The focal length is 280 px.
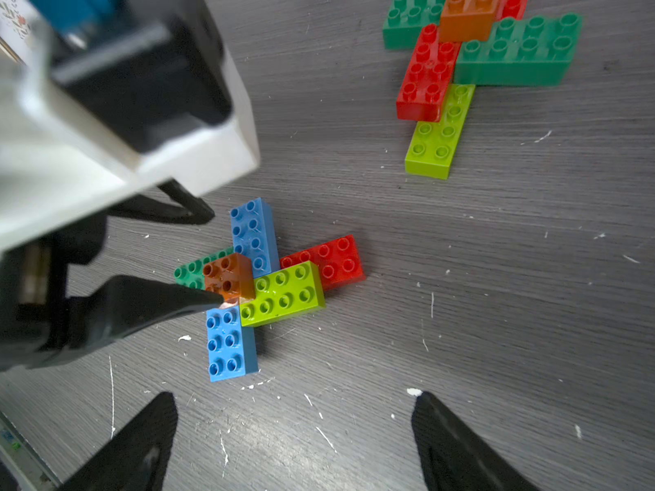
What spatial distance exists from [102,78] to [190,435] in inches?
3.62

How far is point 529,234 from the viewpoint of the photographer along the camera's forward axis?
0.20 metres

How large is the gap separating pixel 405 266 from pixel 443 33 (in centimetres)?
15.8

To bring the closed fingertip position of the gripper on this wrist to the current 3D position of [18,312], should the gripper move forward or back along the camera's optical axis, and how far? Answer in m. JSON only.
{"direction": "back", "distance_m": 0.019}

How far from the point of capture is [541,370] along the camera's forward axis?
178 mm

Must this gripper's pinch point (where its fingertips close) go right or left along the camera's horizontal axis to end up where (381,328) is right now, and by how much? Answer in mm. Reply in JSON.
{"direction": "right", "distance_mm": 48}

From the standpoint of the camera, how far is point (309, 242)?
24.7cm

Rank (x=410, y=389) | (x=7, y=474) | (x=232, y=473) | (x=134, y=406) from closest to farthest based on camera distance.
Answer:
1. (x=410, y=389)
2. (x=232, y=473)
3. (x=134, y=406)
4. (x=7, y=474)

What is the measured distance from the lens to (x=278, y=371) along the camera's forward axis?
225 mm

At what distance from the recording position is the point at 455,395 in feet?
0.61

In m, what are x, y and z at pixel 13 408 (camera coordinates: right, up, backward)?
(-0.417, -0.203, -0.320)

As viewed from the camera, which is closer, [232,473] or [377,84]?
[232,473]

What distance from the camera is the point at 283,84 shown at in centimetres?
31.1

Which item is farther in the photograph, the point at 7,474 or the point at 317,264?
the point at 7,474

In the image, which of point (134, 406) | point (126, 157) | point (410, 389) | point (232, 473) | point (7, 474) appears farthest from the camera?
point (7, 474)

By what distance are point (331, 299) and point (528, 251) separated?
0.14 m

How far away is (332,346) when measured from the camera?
0.713ft

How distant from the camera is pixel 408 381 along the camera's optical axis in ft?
0.64

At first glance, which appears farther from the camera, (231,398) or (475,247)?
(231,398)

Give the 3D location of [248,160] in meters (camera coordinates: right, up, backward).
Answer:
(-0.026, 0.025, -0.086)

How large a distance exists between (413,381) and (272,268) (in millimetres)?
123

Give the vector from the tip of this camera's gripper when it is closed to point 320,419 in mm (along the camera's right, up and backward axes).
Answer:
(3, -71, -112)

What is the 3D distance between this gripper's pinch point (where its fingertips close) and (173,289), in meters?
0.08

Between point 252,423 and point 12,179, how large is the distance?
215mm

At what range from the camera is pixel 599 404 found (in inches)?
6.57

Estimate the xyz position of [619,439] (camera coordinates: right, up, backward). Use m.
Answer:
(0.152, -0.095, -0.161)
